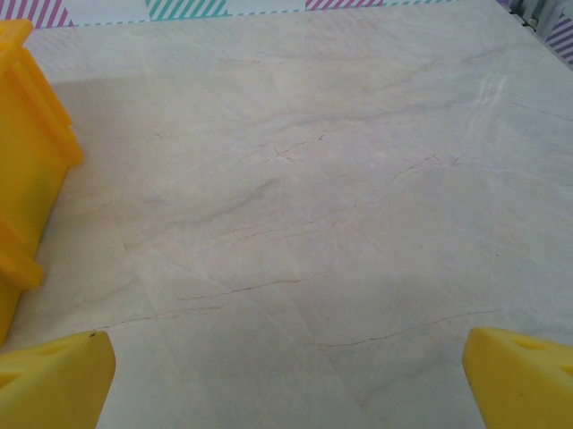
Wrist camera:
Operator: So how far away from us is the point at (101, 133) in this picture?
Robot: The camera is 25.2 centimeters from the point at (101, 133).
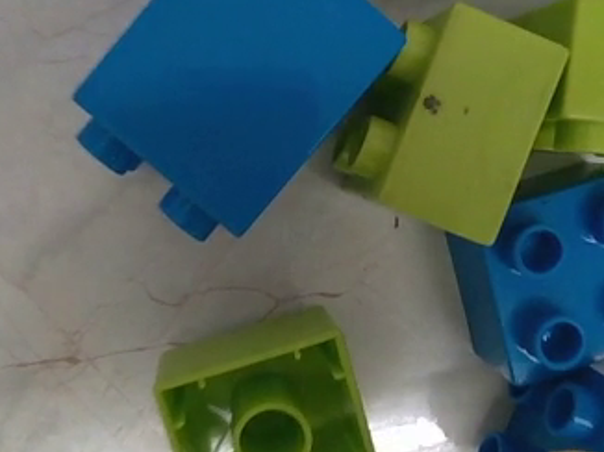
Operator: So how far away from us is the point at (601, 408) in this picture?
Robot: The camera is 12.2 centimeters from the point at (601, 408).
